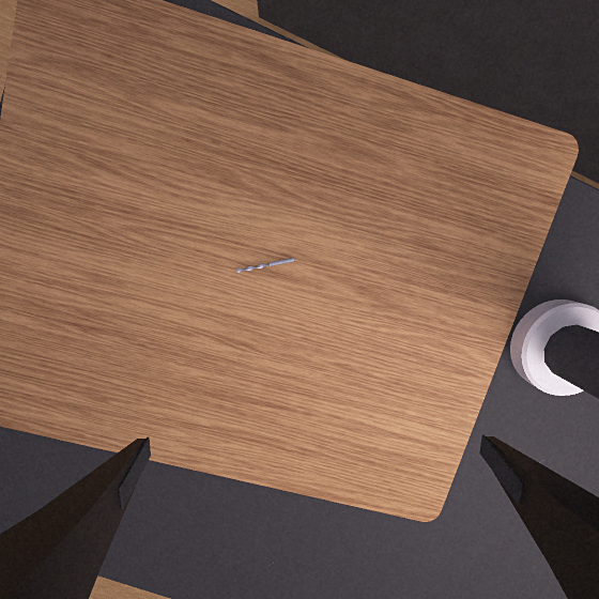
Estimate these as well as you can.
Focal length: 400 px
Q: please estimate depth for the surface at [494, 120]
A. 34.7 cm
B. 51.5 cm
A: A
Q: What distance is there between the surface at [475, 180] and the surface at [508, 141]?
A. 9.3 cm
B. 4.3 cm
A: B
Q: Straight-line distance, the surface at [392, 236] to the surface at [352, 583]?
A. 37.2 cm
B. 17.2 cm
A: A
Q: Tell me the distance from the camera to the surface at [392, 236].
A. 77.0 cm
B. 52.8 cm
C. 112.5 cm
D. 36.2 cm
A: D
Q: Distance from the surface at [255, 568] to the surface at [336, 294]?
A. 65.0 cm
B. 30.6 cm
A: B
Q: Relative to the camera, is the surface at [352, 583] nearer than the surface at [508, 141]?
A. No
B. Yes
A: A
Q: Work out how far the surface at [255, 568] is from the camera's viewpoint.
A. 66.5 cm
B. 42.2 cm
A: B
